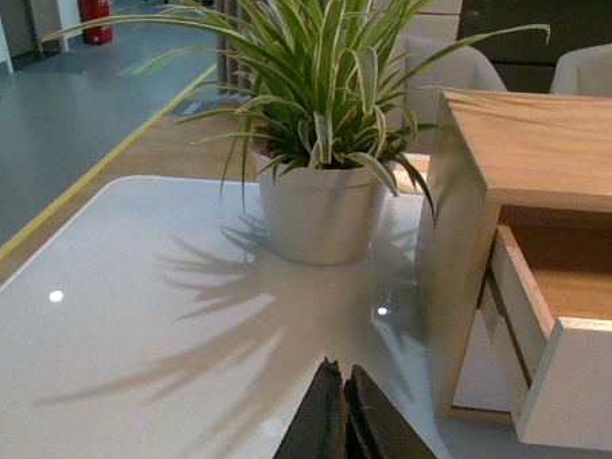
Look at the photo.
(1) what is distance of the point at <525, 300> to the camera
Solution: 29.5 cm
(2) Under 30 cm from the camera, the point at <573, 146>?
Solution: No
(3) What depth would a depth sensor at the camera report for the point at <152, 413>?
Solution: 44.2 cm
(4) Which one's further back, the point at <295, 92> or the point at <334, 259>?
Solution: The point at <334, 259>
(5) For this image, determine the depth of the point at <396, 259>.
Solution: 68.7 cm
(6) The point at <569, 353> is how far from the camera?
Solution: 24.6 cm
(7) Give the 3D distance separating the point at <525, 300> and the point at <295, 92>.
Solution: 35.3 cm
